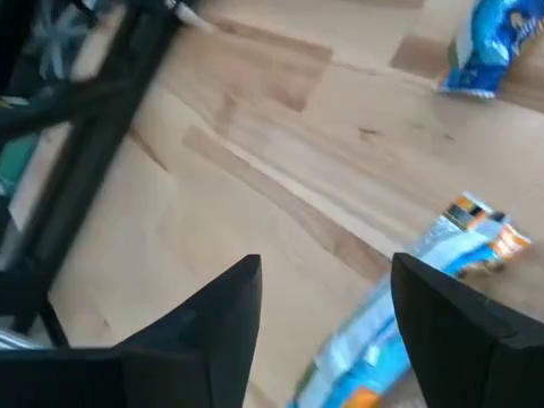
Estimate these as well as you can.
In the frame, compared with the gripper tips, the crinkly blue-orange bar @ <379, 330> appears lower.
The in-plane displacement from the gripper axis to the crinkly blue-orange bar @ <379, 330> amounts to 2.7 cm to the right and 4.9 cm down.
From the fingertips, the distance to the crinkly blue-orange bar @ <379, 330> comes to 6.4 cm.
